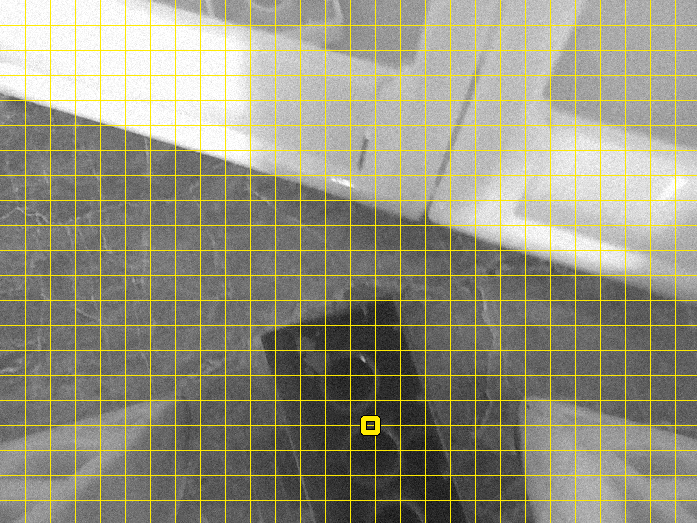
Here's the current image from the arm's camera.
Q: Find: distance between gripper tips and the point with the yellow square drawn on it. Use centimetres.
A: 0.4 cm
